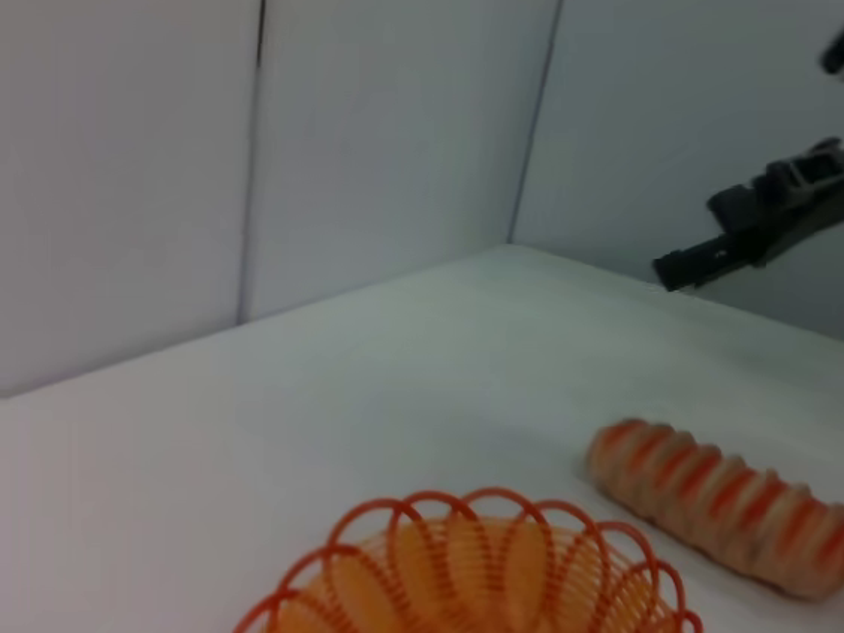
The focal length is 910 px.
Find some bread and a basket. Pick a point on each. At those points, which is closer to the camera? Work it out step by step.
Bread: pixel (722, 500), depth ≈ 43.9 cm
Basket: pixel (466, 590), depth ≈ 36.7 cm
Compare the depths: 36.7 < 43.9
Answer: basket
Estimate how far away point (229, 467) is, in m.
0.450
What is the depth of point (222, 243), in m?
0.579
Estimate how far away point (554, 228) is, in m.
0.937
